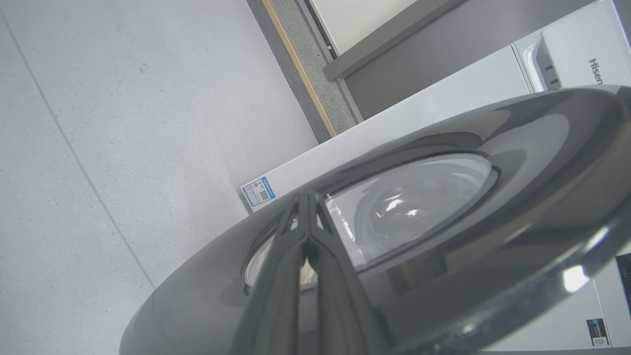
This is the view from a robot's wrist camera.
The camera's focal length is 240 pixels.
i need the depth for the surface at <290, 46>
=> About 115.2 centimetres.
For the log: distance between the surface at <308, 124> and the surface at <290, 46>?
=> About 38.4 centimetres.
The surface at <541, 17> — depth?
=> About 91.7 centimetres.
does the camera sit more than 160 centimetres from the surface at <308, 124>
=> No.
